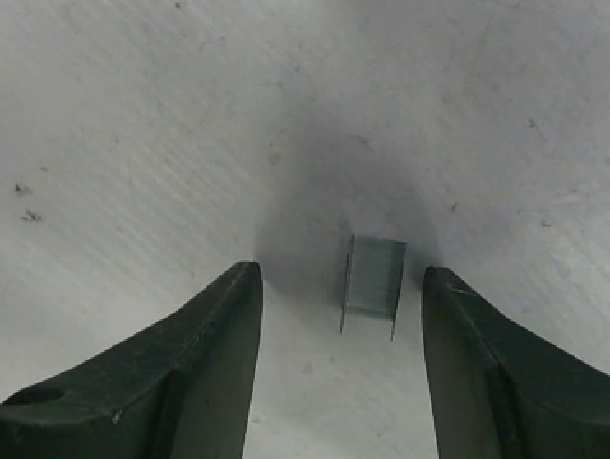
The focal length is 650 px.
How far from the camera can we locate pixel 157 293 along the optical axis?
0.17 metres

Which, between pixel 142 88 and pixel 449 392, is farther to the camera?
pixel 142 88

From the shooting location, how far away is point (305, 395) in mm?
179

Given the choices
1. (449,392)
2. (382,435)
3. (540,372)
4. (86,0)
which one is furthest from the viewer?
(382,435)

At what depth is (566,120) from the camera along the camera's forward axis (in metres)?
0.12

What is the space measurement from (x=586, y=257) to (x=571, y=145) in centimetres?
2.8

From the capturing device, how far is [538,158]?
0.13 meters

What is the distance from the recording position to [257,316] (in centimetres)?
14.2

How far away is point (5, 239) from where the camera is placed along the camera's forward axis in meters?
0.17

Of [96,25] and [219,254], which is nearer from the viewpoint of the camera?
[96,25]

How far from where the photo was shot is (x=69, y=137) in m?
0.15

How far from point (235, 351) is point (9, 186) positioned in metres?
0.08

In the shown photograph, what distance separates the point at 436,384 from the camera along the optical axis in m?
0.12

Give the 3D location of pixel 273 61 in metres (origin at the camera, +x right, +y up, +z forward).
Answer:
(-0.006, 0.034, 0.129)

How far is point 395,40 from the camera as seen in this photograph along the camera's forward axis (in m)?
0.12

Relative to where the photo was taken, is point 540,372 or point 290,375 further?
point 290,375

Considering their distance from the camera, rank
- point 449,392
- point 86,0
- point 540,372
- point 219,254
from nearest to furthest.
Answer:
1. point 540,372
2. point 449,392
3. point 86,0
4. point 219,254

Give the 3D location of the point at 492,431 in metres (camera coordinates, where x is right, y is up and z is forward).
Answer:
(0.023, -0.024, 0.078)

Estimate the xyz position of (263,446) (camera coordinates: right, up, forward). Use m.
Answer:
(-0.012, -0.063, 0.194)

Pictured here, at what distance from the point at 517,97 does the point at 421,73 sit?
19 mm

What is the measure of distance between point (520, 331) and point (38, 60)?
0.11 meters

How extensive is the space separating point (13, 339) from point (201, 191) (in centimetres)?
8.1

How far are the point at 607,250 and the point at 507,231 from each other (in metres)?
0.02
